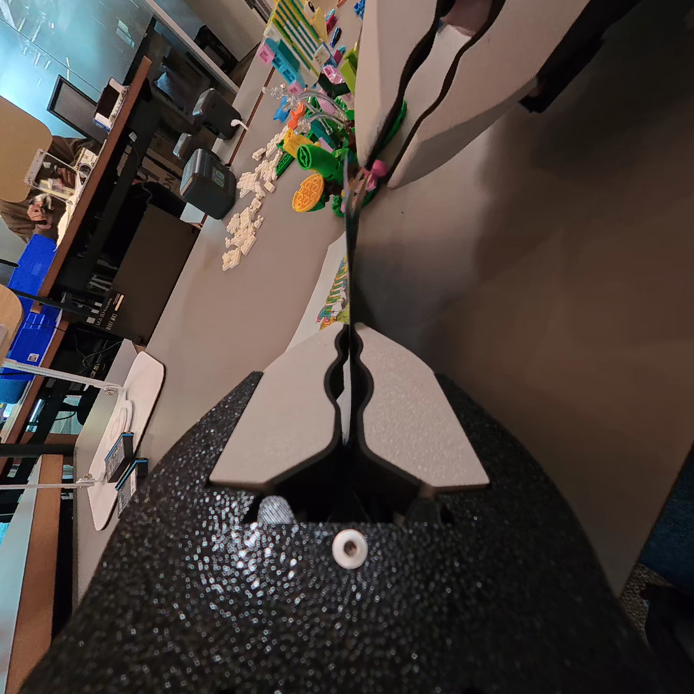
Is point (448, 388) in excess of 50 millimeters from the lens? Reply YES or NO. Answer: YES
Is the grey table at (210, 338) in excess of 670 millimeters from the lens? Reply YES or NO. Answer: NO
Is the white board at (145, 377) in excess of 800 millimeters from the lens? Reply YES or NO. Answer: NO
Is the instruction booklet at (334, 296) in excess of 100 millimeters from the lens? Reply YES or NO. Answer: YES
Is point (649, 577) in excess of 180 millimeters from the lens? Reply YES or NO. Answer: YES
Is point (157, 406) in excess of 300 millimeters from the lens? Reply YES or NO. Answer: YES
